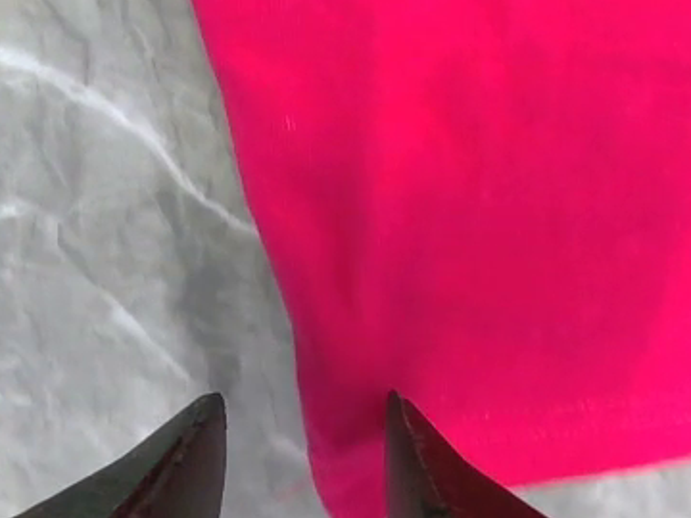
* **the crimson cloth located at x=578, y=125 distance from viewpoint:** 5 inches
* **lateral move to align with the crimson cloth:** right: 2 inches
